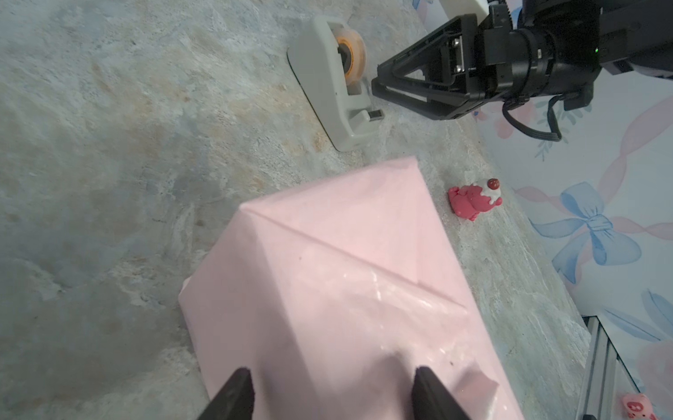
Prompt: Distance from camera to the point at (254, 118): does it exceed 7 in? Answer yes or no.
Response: yes

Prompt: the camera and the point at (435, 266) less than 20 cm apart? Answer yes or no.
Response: yes

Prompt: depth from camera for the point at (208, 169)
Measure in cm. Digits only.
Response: 21.4

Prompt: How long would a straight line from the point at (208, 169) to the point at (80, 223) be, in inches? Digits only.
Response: 3.1

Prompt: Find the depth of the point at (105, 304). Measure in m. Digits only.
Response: 0.156

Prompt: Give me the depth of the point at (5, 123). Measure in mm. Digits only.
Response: 159

